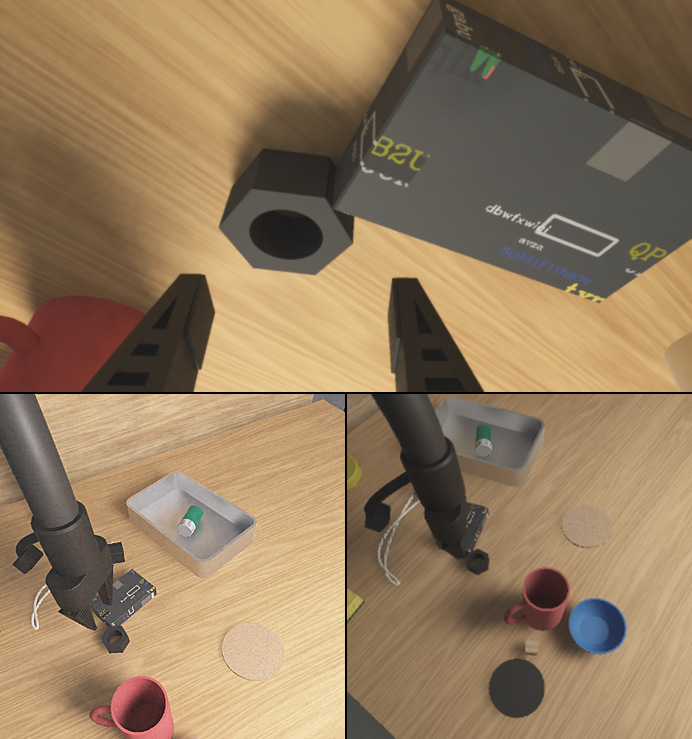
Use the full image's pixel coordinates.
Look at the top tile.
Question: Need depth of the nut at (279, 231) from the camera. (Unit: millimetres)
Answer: Approx. 180 millimetres

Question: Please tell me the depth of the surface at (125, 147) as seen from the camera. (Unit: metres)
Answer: Approx. 0.168 metres

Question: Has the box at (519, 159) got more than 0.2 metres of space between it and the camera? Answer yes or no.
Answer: No

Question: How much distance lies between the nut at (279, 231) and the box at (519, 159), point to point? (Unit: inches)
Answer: Approx. 3.4 inches

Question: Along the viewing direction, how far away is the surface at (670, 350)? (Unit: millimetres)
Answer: Approx. 233 millimetres

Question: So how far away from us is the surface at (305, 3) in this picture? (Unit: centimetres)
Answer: Approx. 13.1 centimetres

